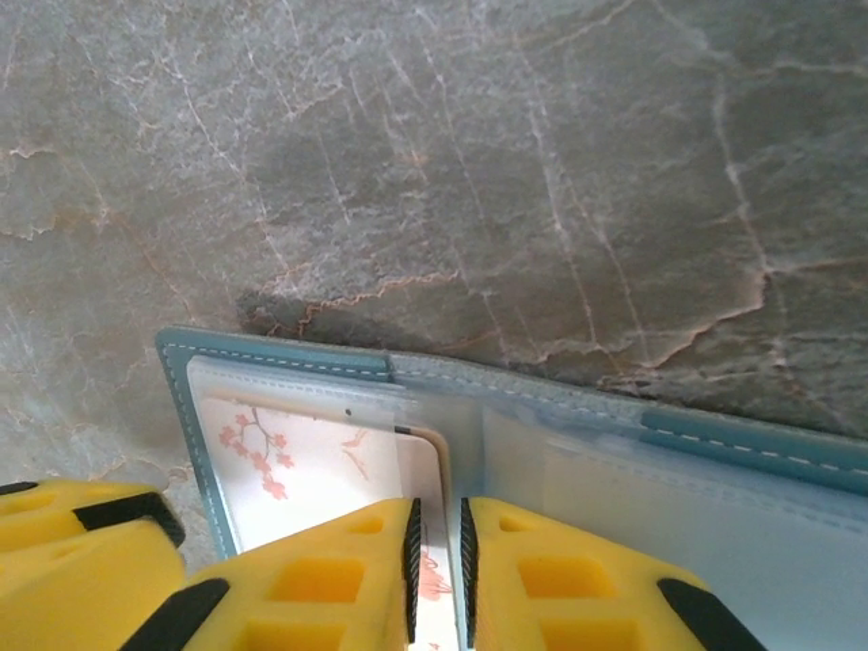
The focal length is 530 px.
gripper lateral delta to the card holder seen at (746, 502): right: 0.04 metres
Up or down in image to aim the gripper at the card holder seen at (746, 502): up
